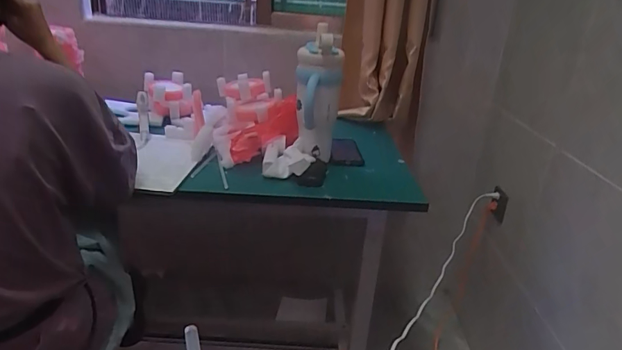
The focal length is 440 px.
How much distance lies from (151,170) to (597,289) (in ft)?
3.495

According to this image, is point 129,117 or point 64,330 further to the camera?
point 129,117

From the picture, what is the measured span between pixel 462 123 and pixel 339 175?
715 millimetres

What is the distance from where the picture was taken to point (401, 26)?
46.20 inches

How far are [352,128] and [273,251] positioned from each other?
67.9cm

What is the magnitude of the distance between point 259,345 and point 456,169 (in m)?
0.912

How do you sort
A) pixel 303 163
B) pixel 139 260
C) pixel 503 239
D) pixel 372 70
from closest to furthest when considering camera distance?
pixel 303 163, pixel 372 70, pixel 503 239, pixel 139 260

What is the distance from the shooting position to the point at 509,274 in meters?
1.444

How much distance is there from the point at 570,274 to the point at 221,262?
48.01 inches

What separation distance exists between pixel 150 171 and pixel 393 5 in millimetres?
778

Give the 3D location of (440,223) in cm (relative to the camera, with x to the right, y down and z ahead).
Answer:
(49.6, 18.5, 166.9)

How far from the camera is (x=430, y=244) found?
1689 millimetres

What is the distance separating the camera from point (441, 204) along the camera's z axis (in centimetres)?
164.5

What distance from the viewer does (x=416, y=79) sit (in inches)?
51.88

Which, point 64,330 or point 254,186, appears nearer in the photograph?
point 64,330

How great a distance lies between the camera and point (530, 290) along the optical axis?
3.777ft

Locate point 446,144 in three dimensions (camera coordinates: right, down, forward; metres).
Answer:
(0.472, -0.105, 1.514)

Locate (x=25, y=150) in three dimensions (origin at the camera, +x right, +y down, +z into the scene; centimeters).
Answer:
(-34.1, -2.9, 52.0)

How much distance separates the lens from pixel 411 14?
1165 mm

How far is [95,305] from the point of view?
0.723 meters

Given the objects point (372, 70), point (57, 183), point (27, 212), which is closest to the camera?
point (27, 212)

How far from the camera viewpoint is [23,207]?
20.88 inches

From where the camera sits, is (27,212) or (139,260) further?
(139,260)
